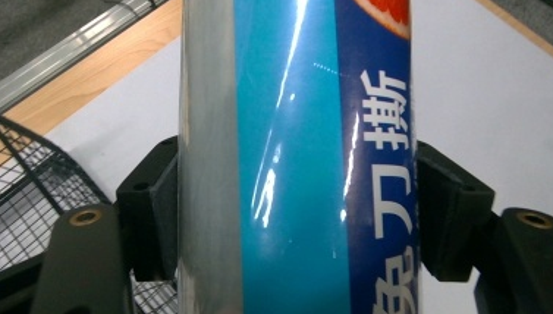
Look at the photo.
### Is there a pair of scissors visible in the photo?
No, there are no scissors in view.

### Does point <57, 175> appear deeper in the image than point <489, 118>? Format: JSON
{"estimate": false}

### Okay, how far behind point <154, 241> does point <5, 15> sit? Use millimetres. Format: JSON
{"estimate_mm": 1051}

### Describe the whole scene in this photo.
A shiny package in blue, teal and silver, with white Chinese characters and part of a citrus slice printed on it, is between two black gripper fingers. Behind it are a white sheet on a light wood surface and a black wire mesh basket on the left. Grey flooring shows in the upper corners.

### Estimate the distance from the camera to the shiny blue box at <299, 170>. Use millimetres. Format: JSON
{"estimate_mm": 64}

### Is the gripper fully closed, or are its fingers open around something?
Its fingers are open around a shiny package.

